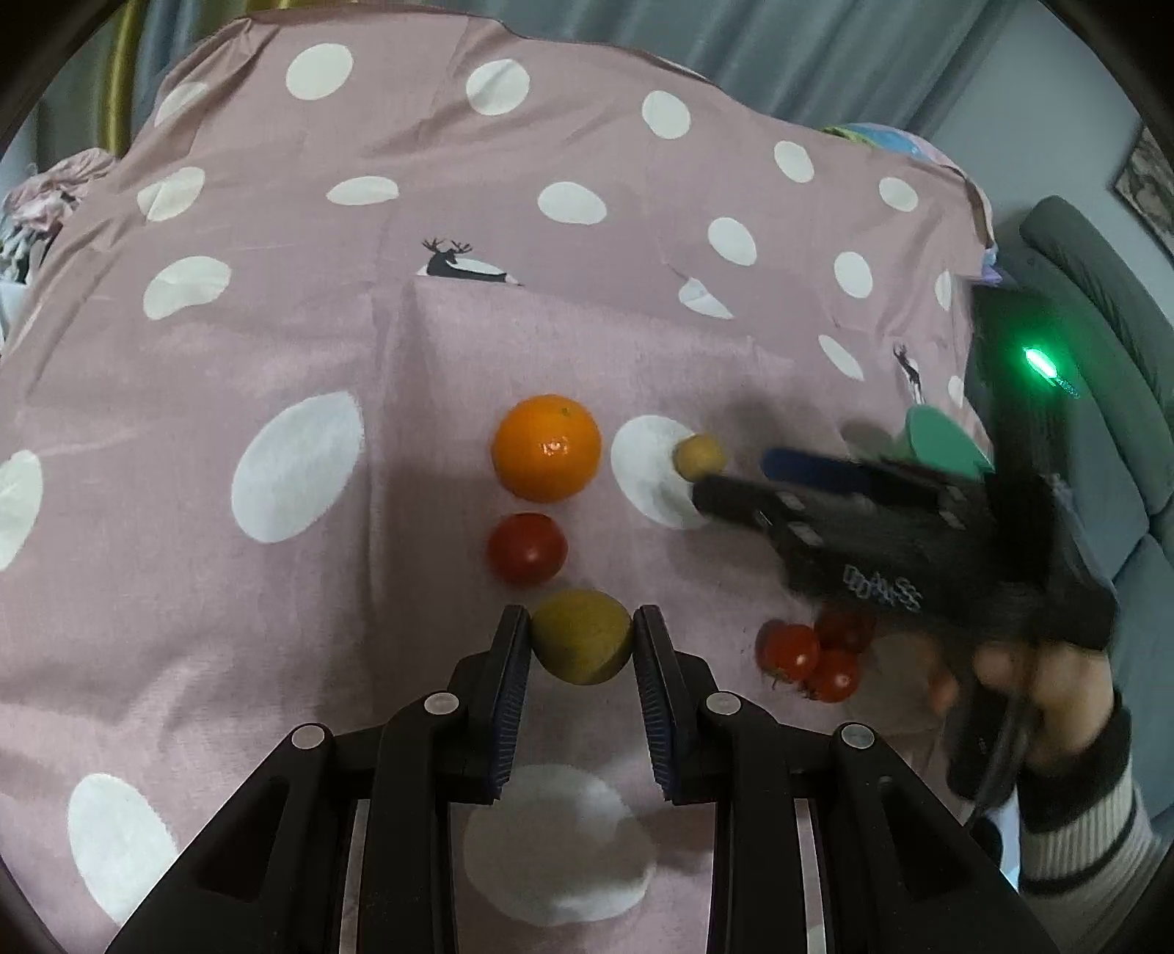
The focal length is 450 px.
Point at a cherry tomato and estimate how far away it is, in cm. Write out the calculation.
Pixel: (527, 544)
Edge pixels: (490, 567), (561, 531)
Size in pixels = √((561 - 490)² + (567 - 531)²) = 80 px
Real size ≈ 3.1 cm
Distance from the camera = focal length × real size / size in pixels = 450 × 3.1 / 80 = 17.4 cm
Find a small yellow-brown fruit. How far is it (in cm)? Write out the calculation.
Pixel: (698, 455)
Edge pixels: (674, 465), (722, 448)
Size in pixels = √((722 - 674)² + (465 - 448)²) = 51 px
Real size ≈ 2.8 cm
Distance from the camera = focal length × real size / size in pixels = 450 × 2.8 / 51 = 24.7 cm
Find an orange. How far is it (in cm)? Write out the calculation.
Pixel: (548, 445)
Edge pixels: (494, 465), (599, 430)
Size in pixels = √((599 - 494)² + (465 - 430)²) = 111 px
Real size ≈ 4.7 cm
Distance from the camera = focal length × real size / size in pixels = 450 × 4.7 / 111 = 19.1 cm
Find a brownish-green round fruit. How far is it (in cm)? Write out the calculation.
Pixel: (580, 630)
Edge pixels: (581, 590), (581, 685)
Size in pixels = 685 - 590 = 95 px
Real size ≈ 2.5 cm
Distance from the camera = focal length × real size / size in pixels = 450 × 2.5 / 95 = 11.8 cm
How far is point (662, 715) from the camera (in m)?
0.08
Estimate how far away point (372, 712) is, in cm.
11.3
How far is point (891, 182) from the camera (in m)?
0.44
